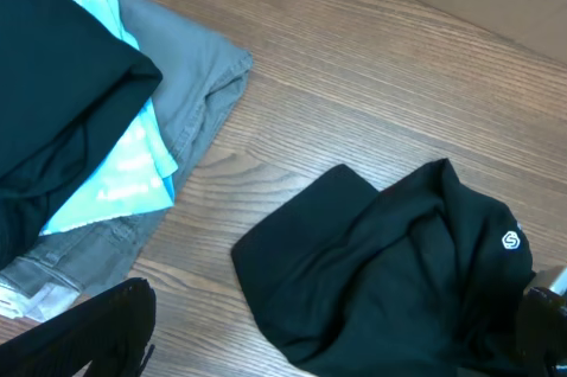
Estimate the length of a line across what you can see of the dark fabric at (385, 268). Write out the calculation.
Real span ≈ 29.4 cm
Edge pixels: (238, 273), (531, 265)
Span in pixels = sqrt((531 - 238)^2 + (273 - 265)^2) = 293 px
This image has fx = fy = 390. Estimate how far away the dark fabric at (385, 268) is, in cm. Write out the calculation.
Depth = focal length * real span / span in pixels = 390 * 29.4 / 293 = 39.1 cm
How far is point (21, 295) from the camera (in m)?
0.28
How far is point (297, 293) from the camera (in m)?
0.37
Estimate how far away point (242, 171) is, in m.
0.39
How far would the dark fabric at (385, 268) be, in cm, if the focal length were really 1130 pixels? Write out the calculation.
Depth = focal length * real span / span in pixels = 1130 * 29.4 / 293 = 113.4 cm
